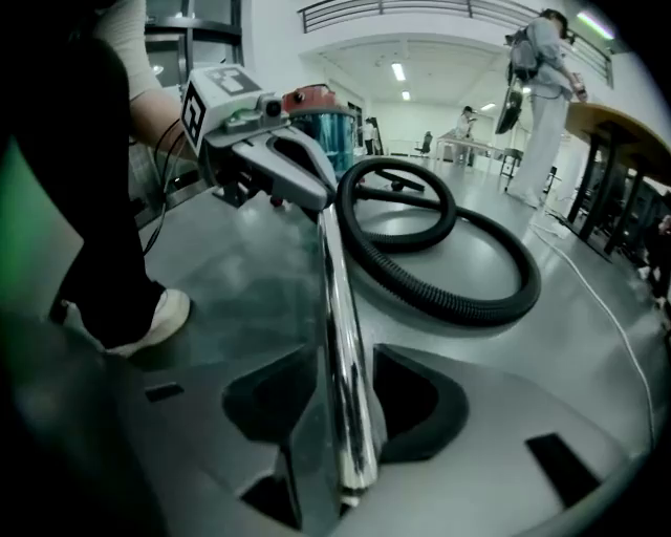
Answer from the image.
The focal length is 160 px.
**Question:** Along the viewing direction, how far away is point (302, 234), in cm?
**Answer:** 43.1 cm

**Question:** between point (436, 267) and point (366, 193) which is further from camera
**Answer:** point (366, 193)

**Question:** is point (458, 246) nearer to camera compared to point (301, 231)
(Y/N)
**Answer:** Y

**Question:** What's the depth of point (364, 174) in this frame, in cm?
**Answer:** 38.9 cm

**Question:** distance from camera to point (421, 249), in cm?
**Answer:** 31.3 cm

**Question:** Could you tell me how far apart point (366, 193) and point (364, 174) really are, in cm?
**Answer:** 7.1 cm

